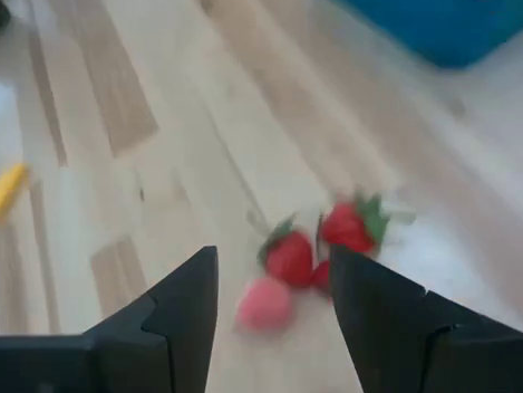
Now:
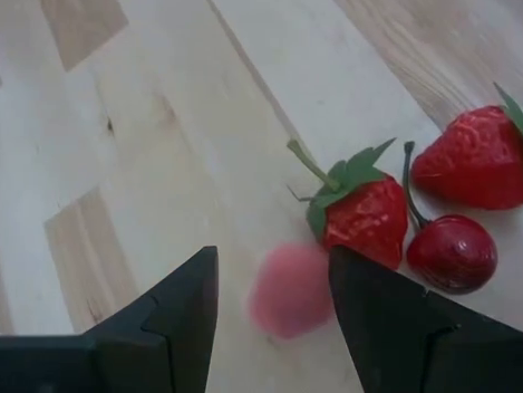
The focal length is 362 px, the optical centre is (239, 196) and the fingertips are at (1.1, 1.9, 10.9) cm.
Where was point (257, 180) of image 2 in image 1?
[230, 234]
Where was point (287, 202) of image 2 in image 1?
[247, 248]
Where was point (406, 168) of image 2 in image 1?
[317, 229]
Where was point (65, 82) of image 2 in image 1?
[112, 165]
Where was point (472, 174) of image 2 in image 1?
[338, 235]
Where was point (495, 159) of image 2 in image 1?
[347, 228]
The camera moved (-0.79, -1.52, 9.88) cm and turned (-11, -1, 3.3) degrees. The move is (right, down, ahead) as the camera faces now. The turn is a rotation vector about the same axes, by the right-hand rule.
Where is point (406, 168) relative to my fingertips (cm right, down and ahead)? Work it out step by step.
In image 1: (317, 229)
Lens distortion: small
Corrected for the turn = (317, 229) rotated by (11, 1, -3.3) degrees = (324, 155)
Parallax in x = 324 - 406 = -82 px
Pixels from centre = 324 - 239 = 85 px
Depth = (focal length * move right - pixels from centre * move ahead) / parallax = (362 * (-0.79) - 85 * 9.88) / (-82) = (-285.98 - 839.8) / (-82) = -1125.78 / (-82) = 13.7 cm
Right of the camera = (x - centre x) * depth / focal length = (406 - 239) * 13.7 / 362 = 6.3 cm
Down from the camera = (y - centre y) * depth / focal length = (168 - 196) * 13.7 / 362 = -1.1 cm
Offset = (right, down, depth) - fingertips = (6.3, -1.1, 13.7) - (1.1, 1.9, 10.9) = (5.2, -3.0, 2.8) cm
If I closed now, would that point be between the fingertips? no
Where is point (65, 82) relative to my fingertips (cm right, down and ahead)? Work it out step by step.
In image 1: (112, 165)
Lens distortion: small
Corrected for the turn = (112, 165) rotated by (11, 1, -3.3) degrees = (111, 101)
Parallax in x = 111 - 65 = 46 px
Pixels from centre = 111 - 239 = -128 px
Depth = (focal length * move right - pixels from centre * move ahead) / parallax = (362 * (-0.79) - (-128) * 9.88) / 46 = (-285.98 - (-1264.64)) / 46 = 978.66 / 46 = 21.3 cm
Right of the camera: about -10.3 cm
Down from the camera: about -6.8 cm
Offset = (right, down, depth) - fingertips = (-10.3, -6.8, 21.3) - (1.1, 1.9, 10.9) = (-11.4, -8.7, 10.4) cm
If I closed now, would that point be between the fingertips? no
